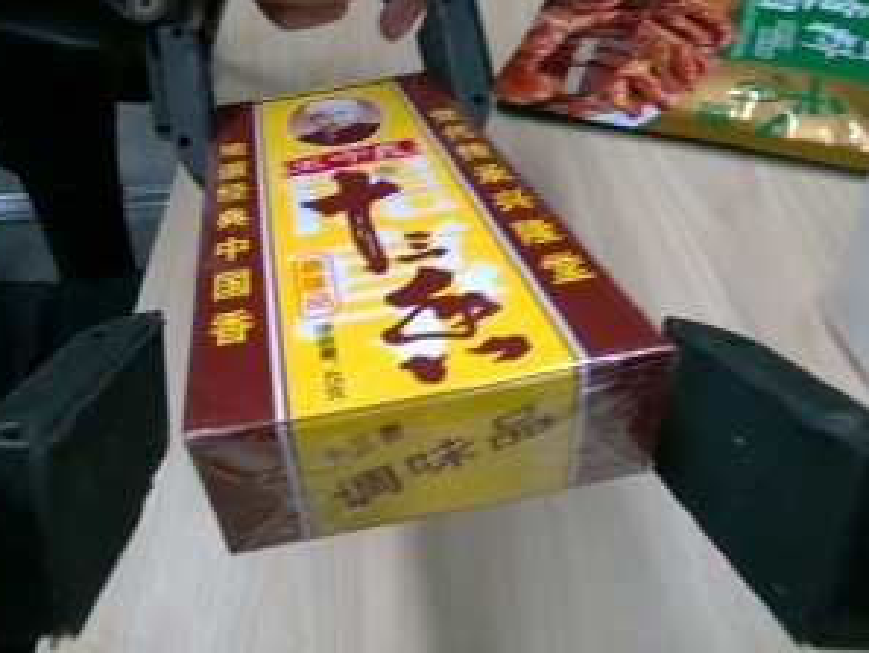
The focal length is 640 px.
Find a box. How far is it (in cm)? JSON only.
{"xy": [434, 364], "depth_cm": 8.2}
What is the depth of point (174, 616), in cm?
18.0
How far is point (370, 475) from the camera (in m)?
0.084
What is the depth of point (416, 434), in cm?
8.1
